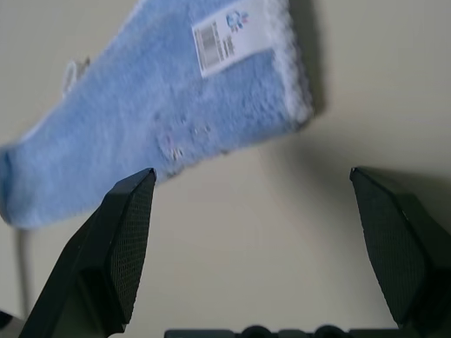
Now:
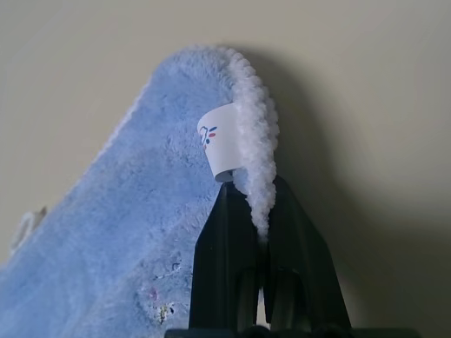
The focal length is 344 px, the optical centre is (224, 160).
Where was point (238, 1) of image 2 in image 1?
out of view
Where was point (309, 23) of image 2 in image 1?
out of view
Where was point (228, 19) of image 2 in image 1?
out of view
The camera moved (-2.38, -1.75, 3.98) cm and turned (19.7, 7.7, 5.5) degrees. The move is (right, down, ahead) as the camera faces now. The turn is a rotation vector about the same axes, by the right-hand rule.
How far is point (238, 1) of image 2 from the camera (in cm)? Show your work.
In image 1: out of view, so can't triangulate
Depth ≈ 17.9 cm
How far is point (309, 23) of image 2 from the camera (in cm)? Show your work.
In image 1: out of view, so can't triangulate
Depth ≈ 15.7 cm
